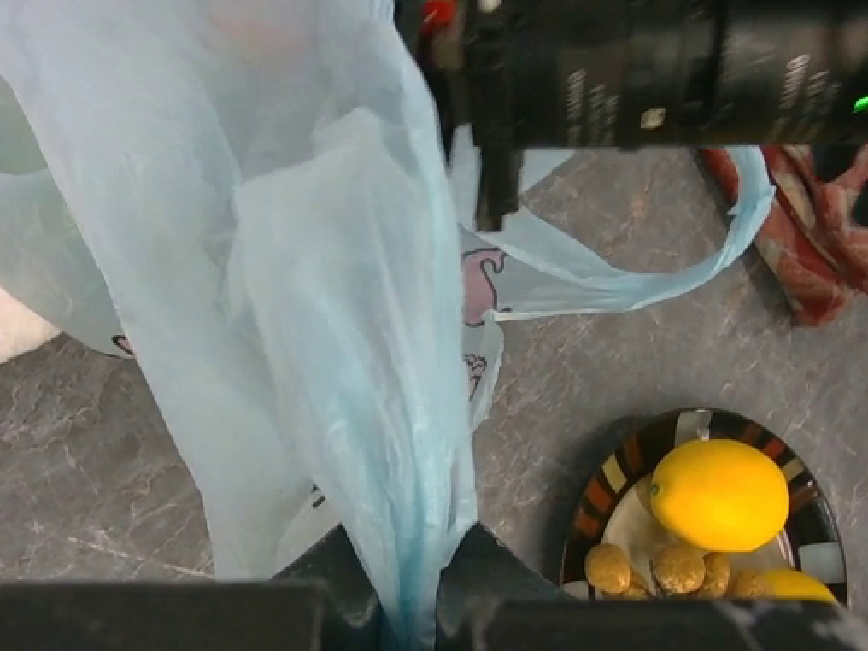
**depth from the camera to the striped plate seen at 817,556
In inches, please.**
18

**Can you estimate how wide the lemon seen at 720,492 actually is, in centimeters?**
8

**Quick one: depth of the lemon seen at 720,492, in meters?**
0.37

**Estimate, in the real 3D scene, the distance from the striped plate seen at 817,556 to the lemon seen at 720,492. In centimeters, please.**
14

